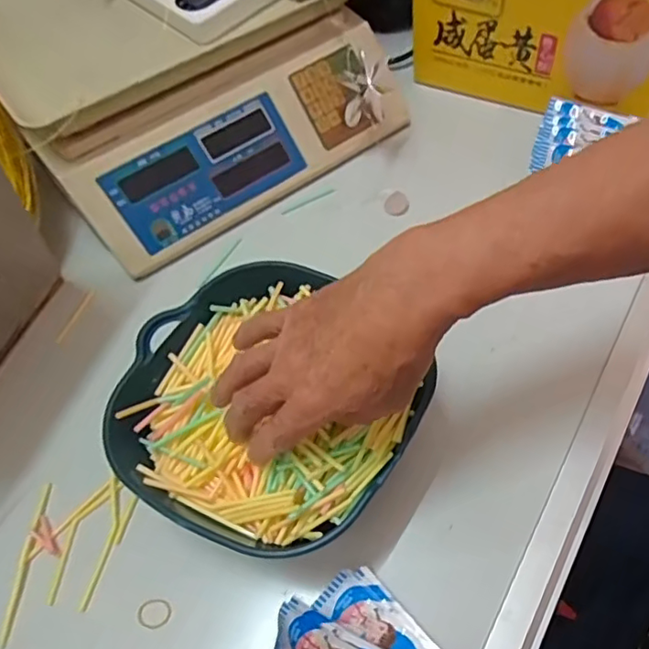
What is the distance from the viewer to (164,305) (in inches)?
22.62

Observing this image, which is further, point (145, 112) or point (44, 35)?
point (44, 35)

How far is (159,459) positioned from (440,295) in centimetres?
24.4

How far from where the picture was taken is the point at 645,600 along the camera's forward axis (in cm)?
42.6

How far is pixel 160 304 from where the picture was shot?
1.885 feet

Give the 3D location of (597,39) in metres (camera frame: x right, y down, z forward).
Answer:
(0.264, -0.267, 0.554)

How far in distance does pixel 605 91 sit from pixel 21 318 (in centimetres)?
59.8

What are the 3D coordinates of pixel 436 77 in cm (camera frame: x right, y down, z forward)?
(13.2, -26.9, 67.5)

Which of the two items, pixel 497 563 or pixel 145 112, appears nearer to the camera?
pixel 497 563

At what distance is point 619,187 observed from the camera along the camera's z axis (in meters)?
0.268

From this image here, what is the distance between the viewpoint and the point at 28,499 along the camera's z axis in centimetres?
47.8

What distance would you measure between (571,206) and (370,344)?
0.123 metres

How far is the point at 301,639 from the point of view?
33.4cm

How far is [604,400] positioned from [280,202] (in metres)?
0.367

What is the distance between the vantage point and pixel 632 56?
54.9 centimetres

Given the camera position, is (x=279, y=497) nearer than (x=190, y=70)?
Yes

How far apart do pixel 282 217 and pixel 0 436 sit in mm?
315

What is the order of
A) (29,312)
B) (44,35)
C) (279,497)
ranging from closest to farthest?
(279,497), (29,312), (44,35)

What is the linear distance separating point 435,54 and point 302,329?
1.492 feet

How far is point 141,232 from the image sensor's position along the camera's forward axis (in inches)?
22.56

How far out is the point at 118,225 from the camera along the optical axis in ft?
1.865

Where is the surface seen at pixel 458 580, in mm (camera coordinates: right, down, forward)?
(97, 188, 374)

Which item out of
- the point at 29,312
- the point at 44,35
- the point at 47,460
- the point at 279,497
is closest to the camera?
the point at 279,497
